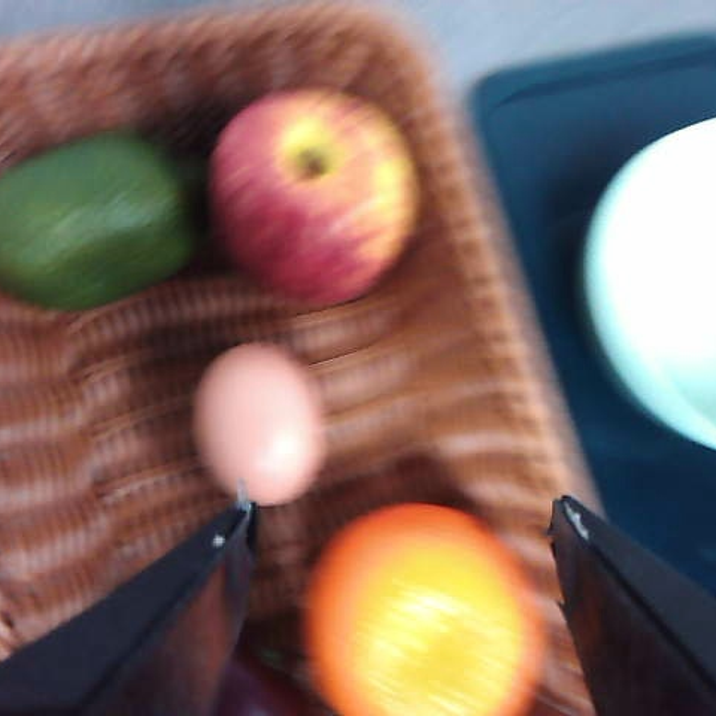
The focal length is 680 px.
> How far does the camera sit from the egg at x=258, y=409?
Approximately 238 millimeters.
> Report the depth value at the red apple at x=313, y=193.
Approximately 219 millimeters.
> Tell me the width of the egg at x=258, y=409 in the real world.
Approximately 46 millimeters.
